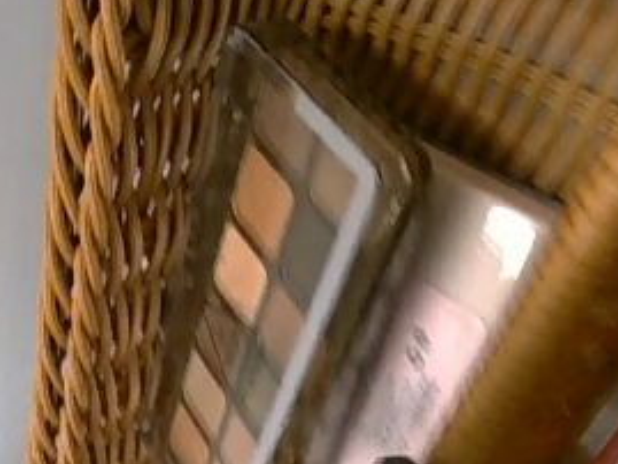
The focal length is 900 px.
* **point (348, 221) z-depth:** 18.2 centimetres
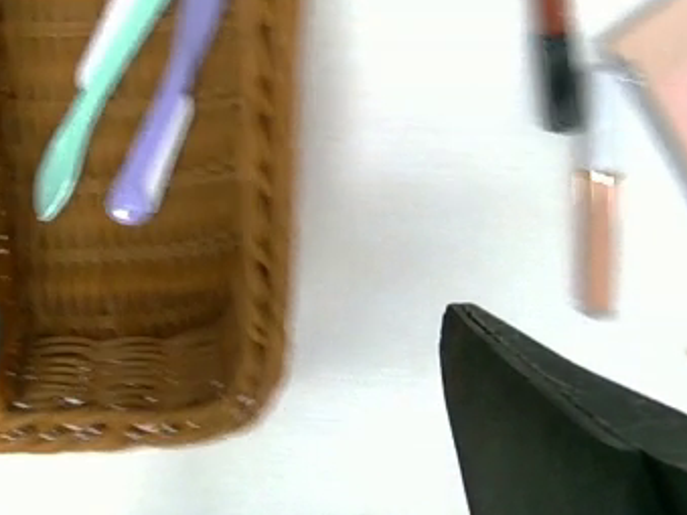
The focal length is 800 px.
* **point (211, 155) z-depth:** 29.0 centimetres
